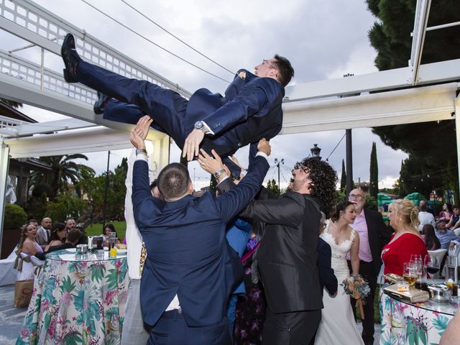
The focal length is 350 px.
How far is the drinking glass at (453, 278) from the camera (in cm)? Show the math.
Endpoints: (458, 255), (458, 295)
Physical size ≈ 27.8 cm
Apparent size = 295 − 255 = 40 px
Depth = focal length × physical size ÷ apparent size = 350 × 27.8 ÷ 40 = 243.2 cm
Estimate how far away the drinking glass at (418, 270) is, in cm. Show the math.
Endpoints: (416, 254), (416, 286)
Physical size ≈ 22.2 cm
Apparent size = 286 − 254 = 32 px
Depth = focal length × physical size ÷ apparent size = 350 × 22.2 ÷ 32 = 242.8 cm
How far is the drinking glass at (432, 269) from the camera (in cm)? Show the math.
Endpoints: (433, 253), (429, 282)
Physical size ≈ 22.7 cm
Apparent size = √((433 − 429)² + (282 − 253)²) = 29 px
Depth = focal length × physical size ÷ apparent size = 350 × 22.7 ÷ 29 = 274.0 cm
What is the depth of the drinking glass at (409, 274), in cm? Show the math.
Endpoints: (411, 262), (409, 286)
Physical size ≈ 16.6 cm
Apparent size = √((411 − 409)² + (286 − 262)²) = 24 px
Depth = focal length × physical size ÷ apparent size = 350 × 16.6 ÷ 24 = 242.1 cm
